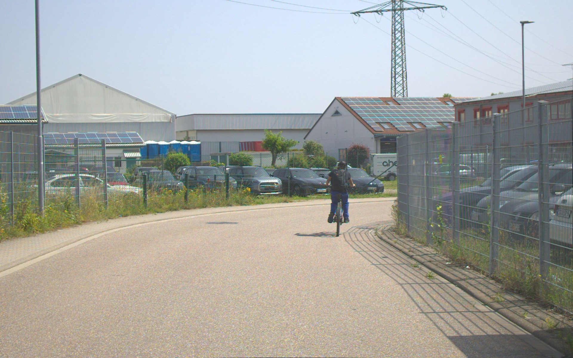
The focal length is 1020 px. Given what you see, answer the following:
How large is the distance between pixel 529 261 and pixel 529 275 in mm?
190

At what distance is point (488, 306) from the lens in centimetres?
1098

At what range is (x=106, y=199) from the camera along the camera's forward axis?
26.9 m

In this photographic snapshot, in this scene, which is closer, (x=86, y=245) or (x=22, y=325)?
(x=22, y=325)

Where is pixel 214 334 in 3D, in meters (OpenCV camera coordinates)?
(-0.62, 1.39, 8.95)

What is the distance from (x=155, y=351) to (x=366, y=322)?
2477mm

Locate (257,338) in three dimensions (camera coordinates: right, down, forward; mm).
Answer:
(-232, 1400, 8842)

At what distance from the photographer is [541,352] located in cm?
832

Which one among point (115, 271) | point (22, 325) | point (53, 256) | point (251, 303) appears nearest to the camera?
point (22, 325)

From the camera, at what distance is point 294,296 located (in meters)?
11.5

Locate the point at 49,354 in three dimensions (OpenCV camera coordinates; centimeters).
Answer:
(-184, 139, 798)

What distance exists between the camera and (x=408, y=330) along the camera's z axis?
9.27 metres

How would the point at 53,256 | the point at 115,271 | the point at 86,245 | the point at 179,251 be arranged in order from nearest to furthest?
the point at 115,271, the point at 53,256, the point at 179,251, the point at 86,245

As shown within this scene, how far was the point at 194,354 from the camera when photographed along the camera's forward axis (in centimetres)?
798

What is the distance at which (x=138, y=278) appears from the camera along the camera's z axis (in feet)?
43.3

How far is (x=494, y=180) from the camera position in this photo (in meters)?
13.5

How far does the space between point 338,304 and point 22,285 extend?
4.05 metres

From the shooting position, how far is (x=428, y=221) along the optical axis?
1925cm

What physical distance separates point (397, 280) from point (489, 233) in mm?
1687

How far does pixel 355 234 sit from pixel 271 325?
12.7 m

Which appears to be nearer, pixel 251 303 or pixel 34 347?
pixel 34 347

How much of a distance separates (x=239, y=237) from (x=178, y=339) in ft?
39.0

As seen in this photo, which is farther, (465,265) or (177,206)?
(177,206)
